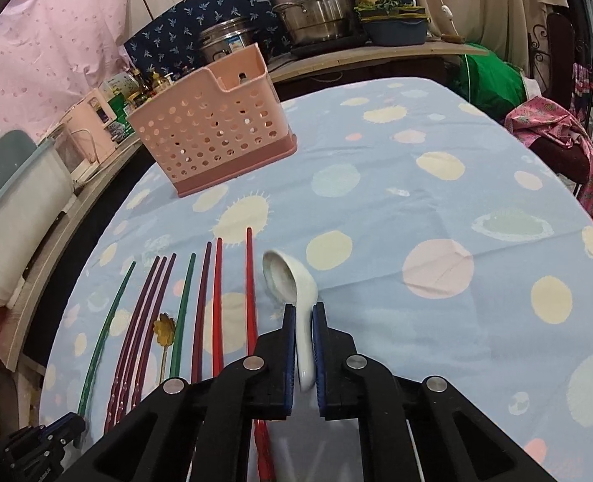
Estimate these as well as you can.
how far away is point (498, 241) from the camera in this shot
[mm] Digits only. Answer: 140
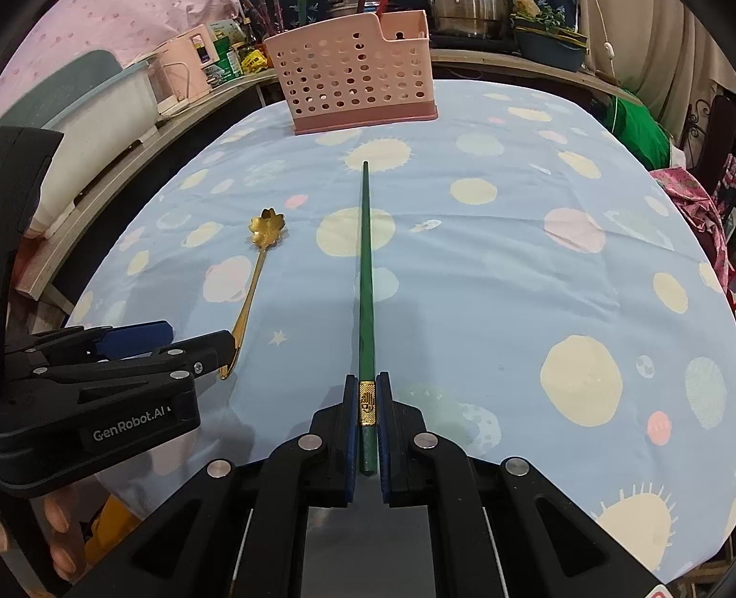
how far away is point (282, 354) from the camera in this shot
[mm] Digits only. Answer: 146
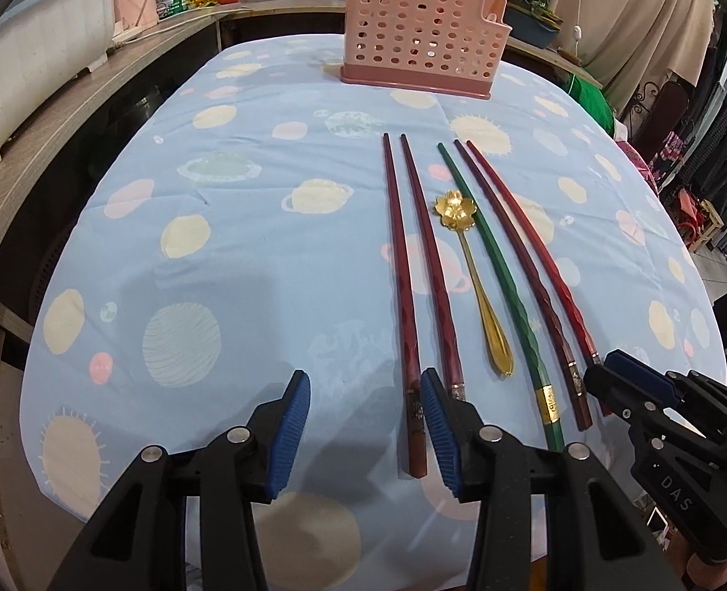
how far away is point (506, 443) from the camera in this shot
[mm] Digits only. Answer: 70
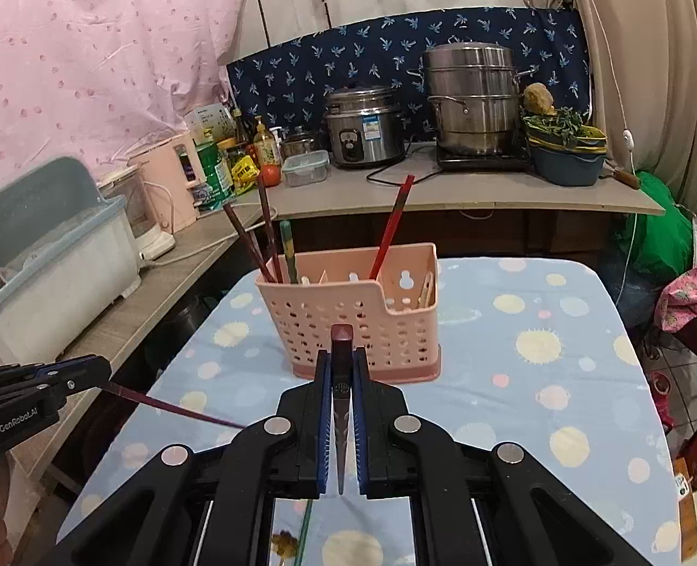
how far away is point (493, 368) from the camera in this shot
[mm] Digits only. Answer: 359
